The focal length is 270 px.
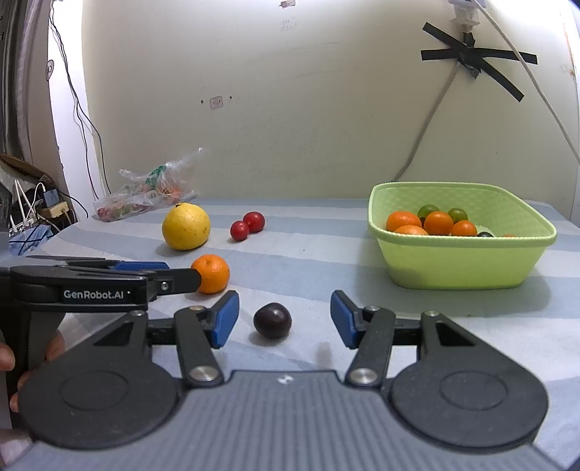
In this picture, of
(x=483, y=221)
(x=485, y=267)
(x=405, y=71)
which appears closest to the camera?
(x=485, y=267)

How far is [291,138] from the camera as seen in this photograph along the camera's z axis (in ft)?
1.547

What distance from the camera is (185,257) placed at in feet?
1.022

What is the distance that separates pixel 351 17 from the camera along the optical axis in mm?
335

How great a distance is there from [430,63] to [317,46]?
0.652ft

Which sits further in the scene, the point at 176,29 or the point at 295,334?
the point at 176,29

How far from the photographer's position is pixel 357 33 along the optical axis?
1.135 feet

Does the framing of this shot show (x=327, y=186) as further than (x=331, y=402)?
Yes

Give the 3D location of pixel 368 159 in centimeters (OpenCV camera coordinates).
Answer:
(14.7, -10.5, 43.6)

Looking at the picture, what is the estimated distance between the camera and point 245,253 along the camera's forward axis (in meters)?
0.309

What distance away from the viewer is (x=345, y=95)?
0.403 m

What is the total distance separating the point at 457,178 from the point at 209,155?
19.90 inches

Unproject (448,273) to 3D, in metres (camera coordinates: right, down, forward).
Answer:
(0.130, 0.044, 0.175)

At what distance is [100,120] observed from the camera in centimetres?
63.4

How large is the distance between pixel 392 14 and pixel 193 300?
504 millimetres

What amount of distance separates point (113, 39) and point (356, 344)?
2.928 feet

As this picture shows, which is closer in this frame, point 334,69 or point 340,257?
point 340,257

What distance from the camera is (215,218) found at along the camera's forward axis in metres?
0.450

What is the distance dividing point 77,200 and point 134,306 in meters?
0.749

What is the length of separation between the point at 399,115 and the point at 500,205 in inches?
8.92

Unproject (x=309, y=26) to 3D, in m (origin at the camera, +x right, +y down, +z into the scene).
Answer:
(0.041, -0.341, 0.368)

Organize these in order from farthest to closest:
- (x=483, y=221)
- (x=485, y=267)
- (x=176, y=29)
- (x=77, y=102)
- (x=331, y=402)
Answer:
(x=77, y=102)
(x=176, y=29)
(x=483, y=221)
(x=485, y=267)
(x=331, y=402)

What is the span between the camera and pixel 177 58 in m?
0.473
